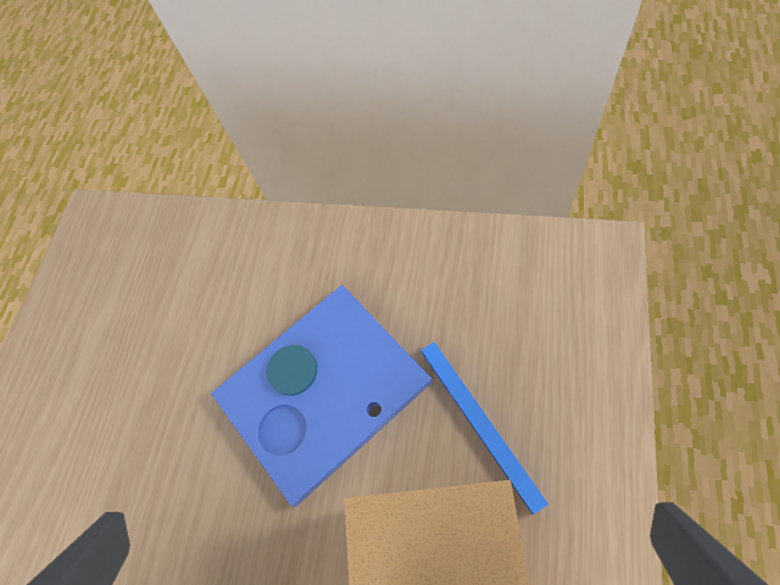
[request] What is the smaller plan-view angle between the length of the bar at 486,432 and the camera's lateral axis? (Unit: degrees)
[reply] 58
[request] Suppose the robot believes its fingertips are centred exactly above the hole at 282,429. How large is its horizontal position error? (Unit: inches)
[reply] 6.2
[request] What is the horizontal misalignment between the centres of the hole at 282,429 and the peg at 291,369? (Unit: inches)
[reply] 2.1
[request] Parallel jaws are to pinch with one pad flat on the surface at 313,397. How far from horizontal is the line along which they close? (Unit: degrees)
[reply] 90
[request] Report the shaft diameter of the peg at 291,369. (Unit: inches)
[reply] 1.8
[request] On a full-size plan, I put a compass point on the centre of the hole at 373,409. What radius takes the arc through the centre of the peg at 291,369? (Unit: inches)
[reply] 3.3
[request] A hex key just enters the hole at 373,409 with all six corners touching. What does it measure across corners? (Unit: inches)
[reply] 0.5
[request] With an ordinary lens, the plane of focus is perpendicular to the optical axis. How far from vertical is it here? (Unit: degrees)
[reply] 65
